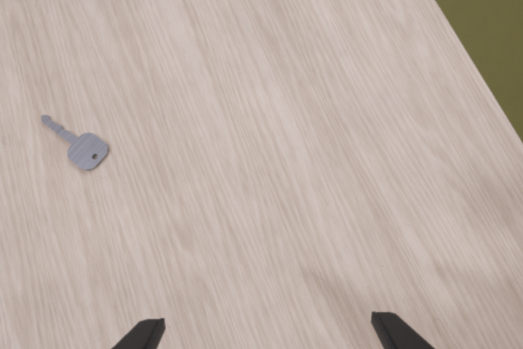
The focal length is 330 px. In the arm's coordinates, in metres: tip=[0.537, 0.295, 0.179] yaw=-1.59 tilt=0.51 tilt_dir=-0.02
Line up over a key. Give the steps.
Key: pixel (81, 146)
Where the gripper would land: (268, 300)
Error right in the image ≈ -0.126 m
Error up in the image ≈ 0.105 m
Image right, in the arm's axes = (cos(yaw), sin(yaw)) = (cos(-1.59), sin(-1.59)) = (-0.019, -1.000)
Image up, in the arm's axes = (-sin(yaw), cos(yaw)) = (1.000, -0.019)
Move = error right × image right + error up × image up = -0.126 × (-0.019, -1.000) + 0.105 × (1.000, -0.019) = (0.107, 0.124) m
New position = tip + move = (0.537, 0.295) + (0.107, 0.124) = (0.644, 0.419) m
Length of the move = √(0.107² + 0.124²) = 0.164 m
Lined up already (within 0.02 m)? 0.164 ≥ 0.02, so no
